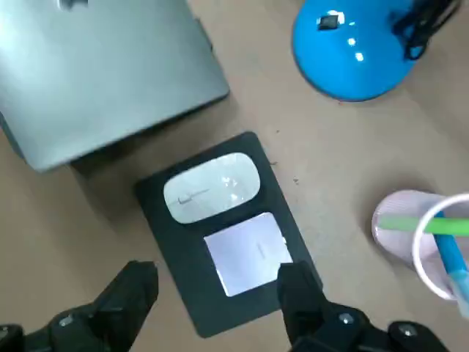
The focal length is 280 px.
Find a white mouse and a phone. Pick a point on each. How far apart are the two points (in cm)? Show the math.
White mouse: pixel (213, 196), depth: about 30.9 cm
Phone: pixel (247, 251), depth: about 33.2 cm
Gap in the image plane: about 7.6 cm
Depth gap = 33.2 - 30.9 = 2.3 cm
Straight-line distance = sqrt(gap in the image plane^2 + depth gap^2) = sqrt(7.6^2 + 2.3^2) = 7.9 cm
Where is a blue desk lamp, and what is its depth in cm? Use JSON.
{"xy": [351, 44], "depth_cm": 30.8}
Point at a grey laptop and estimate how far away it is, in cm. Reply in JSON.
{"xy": [103, 66], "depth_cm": 27.9}
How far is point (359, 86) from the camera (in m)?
0.31
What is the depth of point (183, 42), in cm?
30.1
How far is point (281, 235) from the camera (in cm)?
32.8
